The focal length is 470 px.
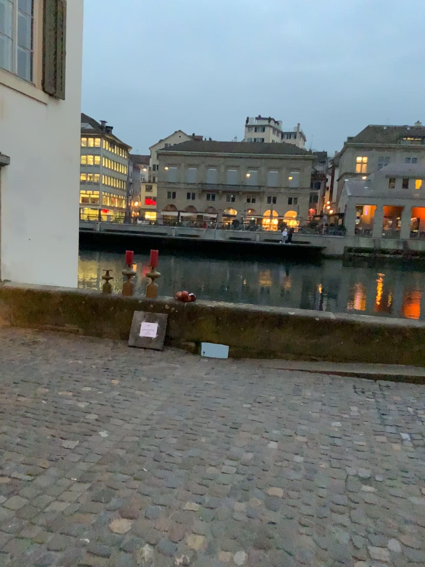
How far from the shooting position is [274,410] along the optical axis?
151 inches

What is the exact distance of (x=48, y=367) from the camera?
461cm

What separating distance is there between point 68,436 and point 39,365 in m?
1.73

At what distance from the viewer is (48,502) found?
233cm

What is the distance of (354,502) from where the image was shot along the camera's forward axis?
2.47m

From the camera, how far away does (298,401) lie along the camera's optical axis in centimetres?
411

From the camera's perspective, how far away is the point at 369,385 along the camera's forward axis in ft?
16.0

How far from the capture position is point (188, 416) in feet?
11.8

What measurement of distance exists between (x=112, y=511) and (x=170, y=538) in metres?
0.34

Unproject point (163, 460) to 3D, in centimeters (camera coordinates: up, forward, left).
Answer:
(-111, 283, 29)

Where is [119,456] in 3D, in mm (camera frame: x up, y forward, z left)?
(-1094, 2865, 563)

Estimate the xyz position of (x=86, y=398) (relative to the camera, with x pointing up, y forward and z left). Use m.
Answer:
(-0.99, 3.84, 1.03)

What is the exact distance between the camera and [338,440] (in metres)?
3.27

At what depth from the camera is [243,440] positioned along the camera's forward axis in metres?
3.19

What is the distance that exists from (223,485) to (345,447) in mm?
1023
